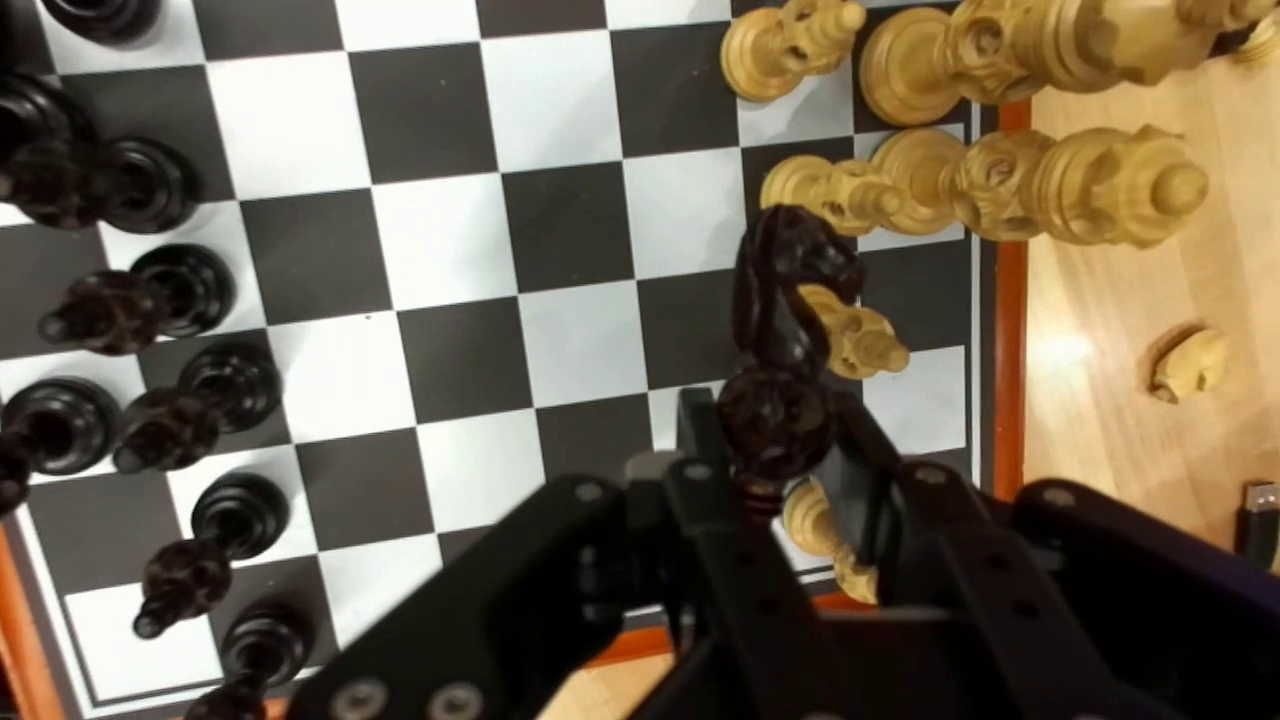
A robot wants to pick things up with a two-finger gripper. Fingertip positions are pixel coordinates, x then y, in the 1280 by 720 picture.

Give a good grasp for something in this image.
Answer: [[1044, 272], [1095, 96]]

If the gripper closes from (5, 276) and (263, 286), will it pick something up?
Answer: Yes

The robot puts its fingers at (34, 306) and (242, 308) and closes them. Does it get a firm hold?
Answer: Yes

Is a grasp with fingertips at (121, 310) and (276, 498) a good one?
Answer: No

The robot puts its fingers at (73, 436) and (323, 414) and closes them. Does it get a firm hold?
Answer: Yes

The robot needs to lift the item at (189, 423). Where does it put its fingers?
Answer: [[93, 470], [306, 357]]

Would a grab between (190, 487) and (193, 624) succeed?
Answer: Yes

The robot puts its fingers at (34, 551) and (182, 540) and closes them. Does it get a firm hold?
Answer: No

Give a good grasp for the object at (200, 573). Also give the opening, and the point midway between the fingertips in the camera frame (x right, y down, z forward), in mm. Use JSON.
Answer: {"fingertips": [[139, 515], [271, 599]], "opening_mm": 43, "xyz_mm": [-124, 57, 210]}

